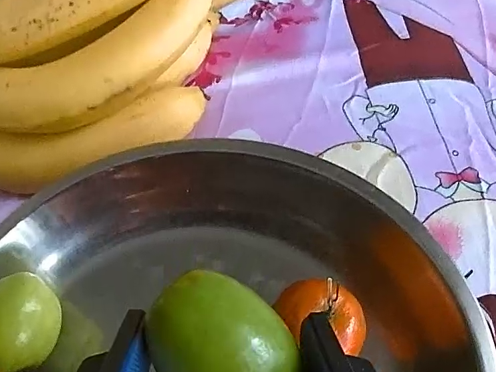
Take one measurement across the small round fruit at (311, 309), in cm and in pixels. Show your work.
Real size: about 3.5 cm
Edge pixels: (275, 301), (366, 323)
Apparent size = sqrt((366 - 275)^2 + (323 - 301)^2) = 94 px
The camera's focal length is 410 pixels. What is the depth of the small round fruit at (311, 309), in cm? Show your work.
Distance = focal length * real size / apparent size = 410 * 3.5 / 94 = 15.3 cm
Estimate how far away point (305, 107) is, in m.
0.236
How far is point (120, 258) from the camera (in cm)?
19.5
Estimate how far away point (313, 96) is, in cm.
24.1
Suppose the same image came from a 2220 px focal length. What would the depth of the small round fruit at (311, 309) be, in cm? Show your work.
Distance = focal length * real size / apparent size = 2220 * 3.5 / 94 = 82.7 cm
